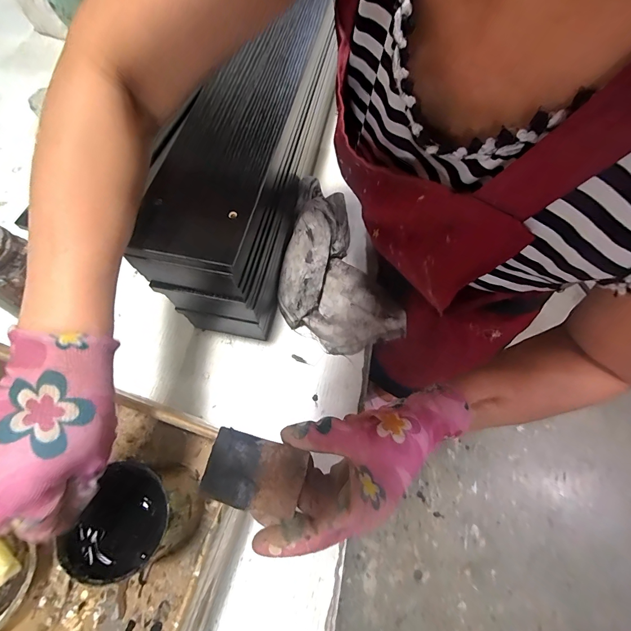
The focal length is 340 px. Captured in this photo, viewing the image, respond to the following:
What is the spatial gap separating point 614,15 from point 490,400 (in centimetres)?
25.1

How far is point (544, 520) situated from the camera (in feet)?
3.611

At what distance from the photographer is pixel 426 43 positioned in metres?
0.195

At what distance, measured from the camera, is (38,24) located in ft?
2.382

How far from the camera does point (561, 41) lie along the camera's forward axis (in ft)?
0.485

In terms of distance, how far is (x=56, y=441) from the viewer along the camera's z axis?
0.643 ft

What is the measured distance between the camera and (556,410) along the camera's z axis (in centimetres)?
30.0

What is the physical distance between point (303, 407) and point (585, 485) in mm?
1330

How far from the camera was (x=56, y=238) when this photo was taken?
21.9cm

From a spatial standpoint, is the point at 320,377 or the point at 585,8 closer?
the point at 585,8

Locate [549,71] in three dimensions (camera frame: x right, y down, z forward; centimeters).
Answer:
(10.8, -11.2, 15.7)

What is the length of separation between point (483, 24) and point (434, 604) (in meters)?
1.326

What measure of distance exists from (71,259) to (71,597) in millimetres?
330

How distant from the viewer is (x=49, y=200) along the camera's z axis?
224 mm

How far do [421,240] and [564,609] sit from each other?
1359 millimetres

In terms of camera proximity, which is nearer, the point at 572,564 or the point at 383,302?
the point at 383,302

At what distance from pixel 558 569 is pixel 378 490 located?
1.292 meters

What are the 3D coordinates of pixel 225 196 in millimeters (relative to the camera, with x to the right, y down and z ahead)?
(-115, -152, 438)

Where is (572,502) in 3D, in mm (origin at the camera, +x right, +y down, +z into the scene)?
(872, 633, 1157)

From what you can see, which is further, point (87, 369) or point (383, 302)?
point (383, 302)

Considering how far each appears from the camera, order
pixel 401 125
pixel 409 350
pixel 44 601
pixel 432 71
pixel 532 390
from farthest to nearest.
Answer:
pixel 409 350 → pixel 44 601 → pixel 532 390 → pixel 401 125 → pixel 432 71

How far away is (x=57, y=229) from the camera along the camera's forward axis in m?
0.220

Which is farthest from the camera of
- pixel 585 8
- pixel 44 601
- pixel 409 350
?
pixel 409 350
